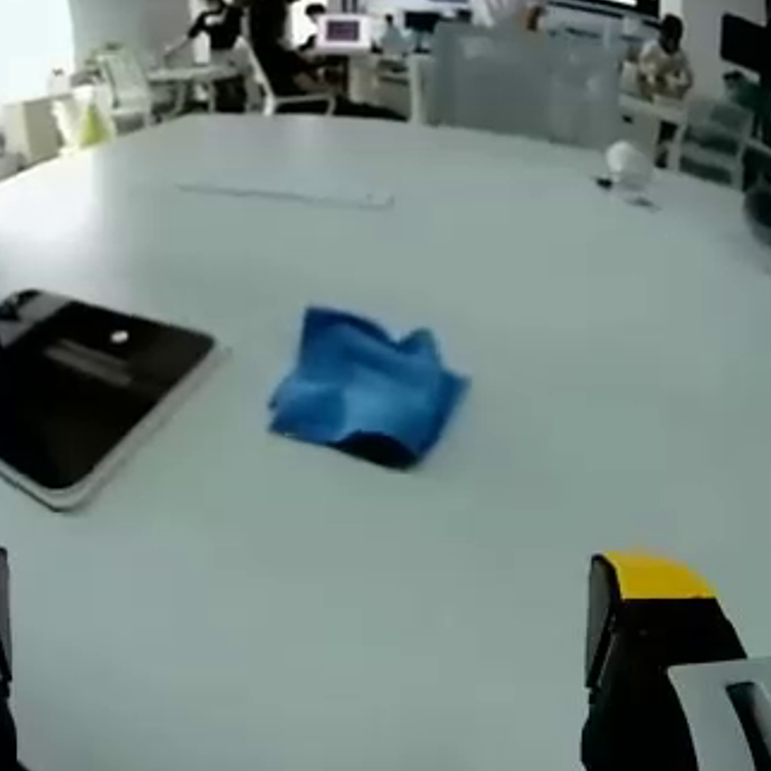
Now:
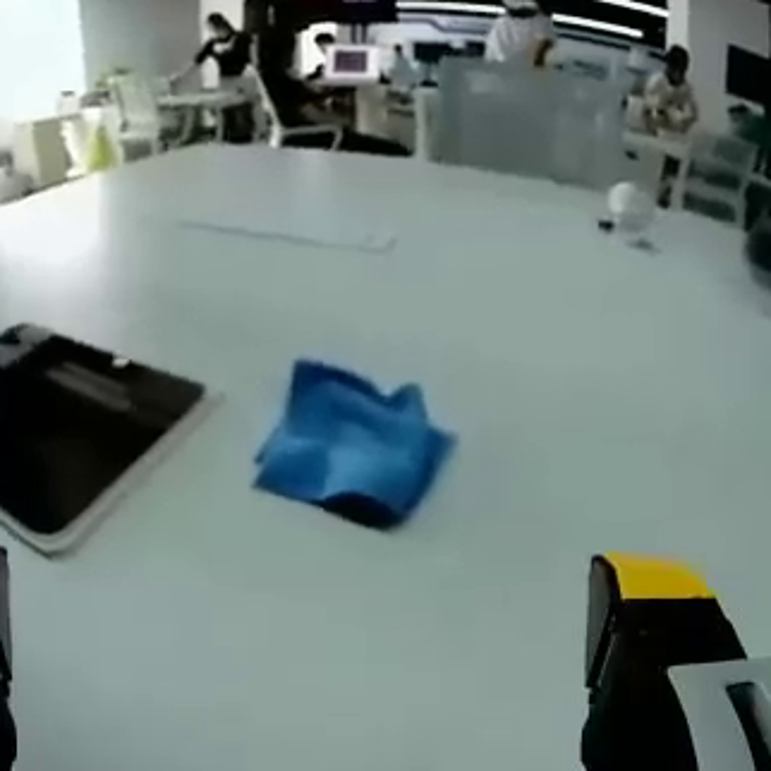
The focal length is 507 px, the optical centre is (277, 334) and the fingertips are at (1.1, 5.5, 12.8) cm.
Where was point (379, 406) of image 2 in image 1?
[391, 350]
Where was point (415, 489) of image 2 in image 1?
[431, 429]
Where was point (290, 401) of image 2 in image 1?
[302, 346]
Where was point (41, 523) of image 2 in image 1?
[53, 479]
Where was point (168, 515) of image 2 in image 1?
[181, 467]
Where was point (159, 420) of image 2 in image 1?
[163, 386]
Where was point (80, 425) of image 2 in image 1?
[80, 400]
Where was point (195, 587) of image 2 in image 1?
[211, 536]
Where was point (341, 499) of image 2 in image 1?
[357, 439]
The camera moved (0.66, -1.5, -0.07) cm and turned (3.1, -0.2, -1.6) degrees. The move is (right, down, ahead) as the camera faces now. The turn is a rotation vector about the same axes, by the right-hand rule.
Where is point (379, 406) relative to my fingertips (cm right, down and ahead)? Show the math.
Match in image 1: (391, 350)
Lens distortion: too large to triangulate
Depth ≈ 29.8 cm
Right of the camera ≈ 6.1 cm
Down from the camera ≈ 4.4 cm
From the fingertips = (right, down, depth) - fingertips = (6.1, 4.4, 29.8) - (1.1, 5.5, 12.8) = (5.0, -1.1, 17.0) cm
Would closing now pinch that exact spot? no
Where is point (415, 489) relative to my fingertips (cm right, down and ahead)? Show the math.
Match in image 1: (431, 429)
Lens distortion: too large to triangulate
Depth ≈ 25.1 cm
Right of the camera ≈ 7.2 cm
Down from the camera ≈ 8.2 cm
From the fingertips = (right, down, depth) - fingertips = (7.2, 8.2, 25.1) - (1.1, 5.5, 12.8) = (6.1, 2.7, 12.3) cm
Would closing now pinch that exact spot? no
